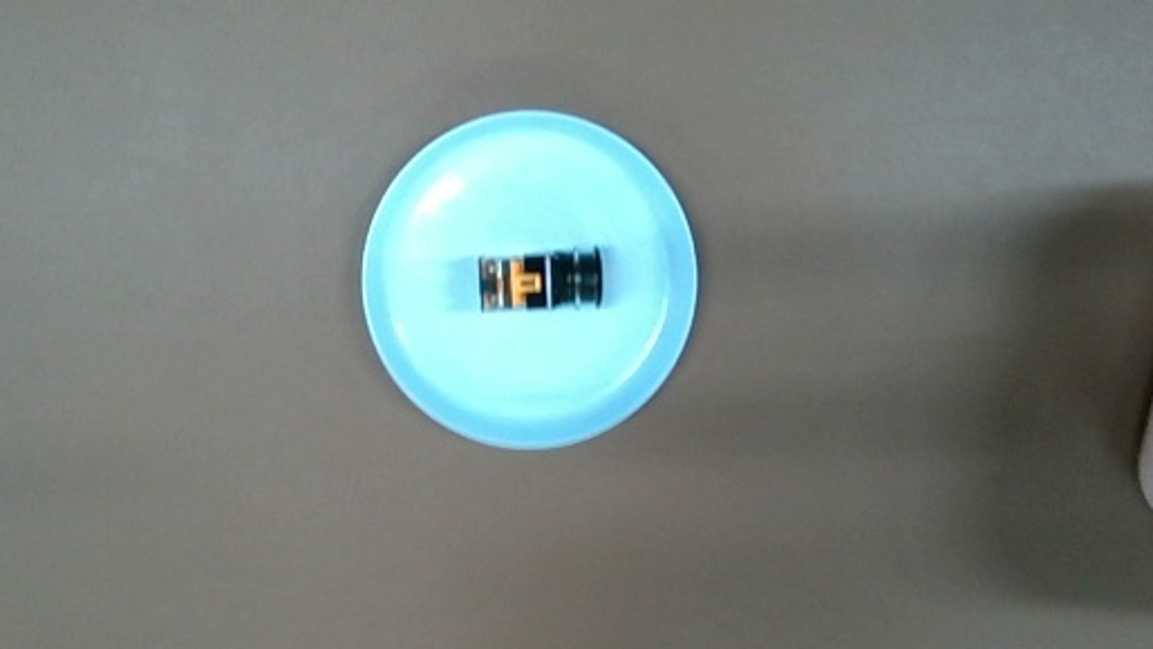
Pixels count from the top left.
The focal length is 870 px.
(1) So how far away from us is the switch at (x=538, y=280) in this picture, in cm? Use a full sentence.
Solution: The switch at (x=538, y=280) has a depth from the camera of 46 cm.
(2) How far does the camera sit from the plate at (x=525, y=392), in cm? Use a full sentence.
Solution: Looking through the camera, the plate at (x=525, y=392) is about 51 cm away.
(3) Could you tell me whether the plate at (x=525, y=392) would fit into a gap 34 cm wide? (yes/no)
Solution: yes
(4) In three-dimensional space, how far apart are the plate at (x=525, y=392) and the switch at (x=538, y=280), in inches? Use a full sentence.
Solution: The direct distance between the plate at (x=525, y=392) and the switch at (x=538, y=280) works out to 3 in.
